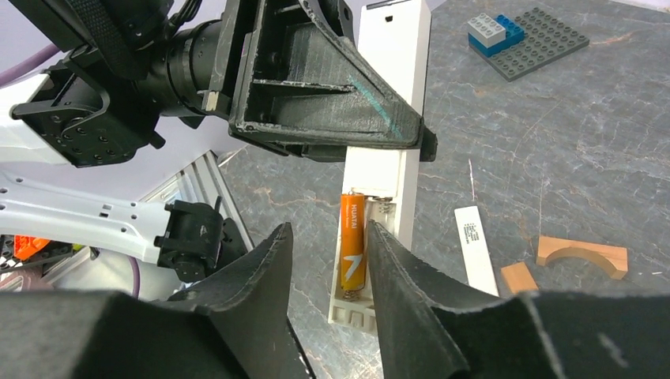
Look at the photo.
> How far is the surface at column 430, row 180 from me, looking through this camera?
Looks like 19.3 in.
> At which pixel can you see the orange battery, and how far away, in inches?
column 352, row 245, 5.8 in
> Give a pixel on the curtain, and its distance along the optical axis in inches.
No curtain in view, so I can't say.
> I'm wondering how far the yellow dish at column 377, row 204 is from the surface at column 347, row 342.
I can't answer that: there isn't a yellow dish in the photo.
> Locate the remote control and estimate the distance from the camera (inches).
column 385, row 170, 5.8 in
